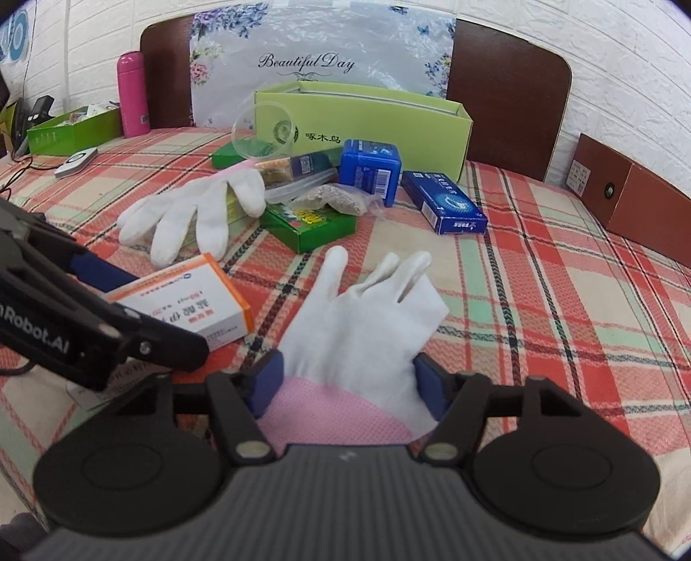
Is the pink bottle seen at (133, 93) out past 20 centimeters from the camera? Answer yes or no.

Yes.

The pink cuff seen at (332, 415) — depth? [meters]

The pink cuff seen at (332, 415) sits about 0.133 meters away.

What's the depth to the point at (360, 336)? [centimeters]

About 15.2 centimeters from the camera.

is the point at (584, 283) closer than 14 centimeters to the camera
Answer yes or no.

No.

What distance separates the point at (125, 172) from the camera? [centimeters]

The point at (125, 172) sits about 35.2 centimeters away.

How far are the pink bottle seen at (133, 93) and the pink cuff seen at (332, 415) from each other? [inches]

27.7 inches or so.

